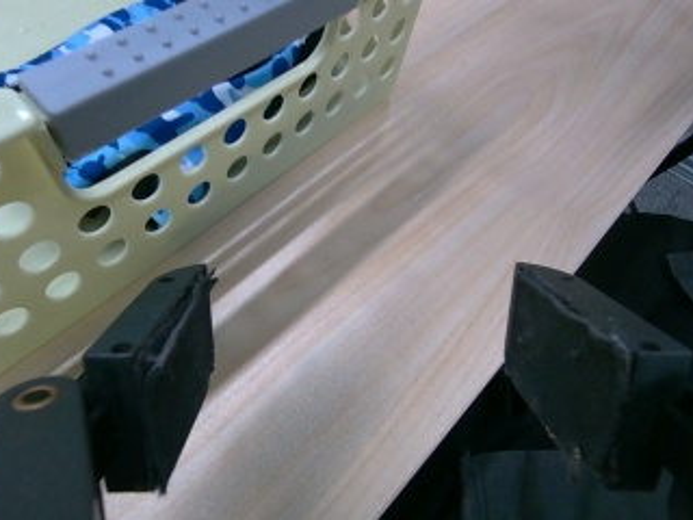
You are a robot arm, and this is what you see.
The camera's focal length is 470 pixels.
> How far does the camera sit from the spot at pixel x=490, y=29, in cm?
24.4
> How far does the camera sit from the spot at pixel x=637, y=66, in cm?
24.2
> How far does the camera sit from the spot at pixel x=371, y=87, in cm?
18.1
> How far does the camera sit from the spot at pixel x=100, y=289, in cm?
13.4
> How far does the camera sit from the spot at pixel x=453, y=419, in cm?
13.7
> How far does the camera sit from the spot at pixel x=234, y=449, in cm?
12.5
